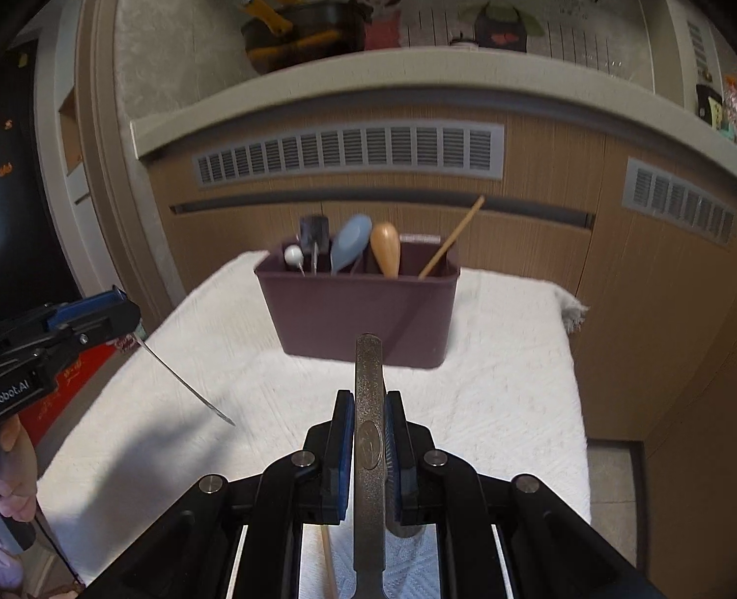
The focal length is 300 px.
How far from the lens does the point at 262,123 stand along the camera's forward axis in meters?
0.44

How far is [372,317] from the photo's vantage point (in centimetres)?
27.0

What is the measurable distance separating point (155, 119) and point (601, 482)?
5.070 ft

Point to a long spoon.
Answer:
(369,381)

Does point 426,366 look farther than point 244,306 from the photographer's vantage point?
No

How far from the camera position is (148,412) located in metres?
0.26

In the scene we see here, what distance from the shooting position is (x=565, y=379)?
260 mm

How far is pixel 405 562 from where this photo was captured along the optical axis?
5.62 inches

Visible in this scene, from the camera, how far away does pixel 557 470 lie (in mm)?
182

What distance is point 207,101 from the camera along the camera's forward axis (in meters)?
0.41

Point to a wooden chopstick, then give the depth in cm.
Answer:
(328, 558), 14.8 cm

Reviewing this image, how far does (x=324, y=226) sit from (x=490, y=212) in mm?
256

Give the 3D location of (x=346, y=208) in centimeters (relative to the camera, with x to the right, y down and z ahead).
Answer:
(-3.7, -15.2, 48.8)

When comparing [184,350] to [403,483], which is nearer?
[403,483]

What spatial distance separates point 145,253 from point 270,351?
58.0 cm

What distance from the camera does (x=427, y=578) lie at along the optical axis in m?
0.13

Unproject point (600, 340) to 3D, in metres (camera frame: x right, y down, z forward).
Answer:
(0.426, 0.067, 0.433)

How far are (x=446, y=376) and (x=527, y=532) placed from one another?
242 mm

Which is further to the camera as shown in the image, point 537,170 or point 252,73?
point 252,73
